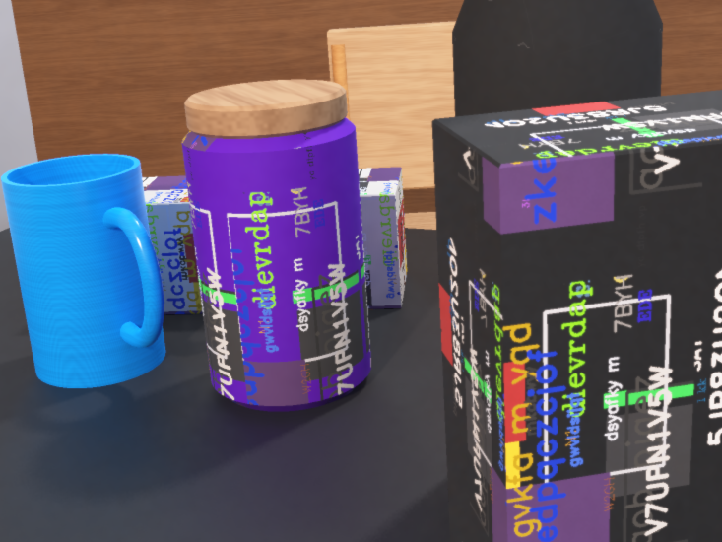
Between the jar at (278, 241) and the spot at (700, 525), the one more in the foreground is the spot at (700, 525).
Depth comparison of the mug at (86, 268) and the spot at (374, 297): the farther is the spot at (374, 297).
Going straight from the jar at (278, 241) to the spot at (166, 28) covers 251.1 cm.
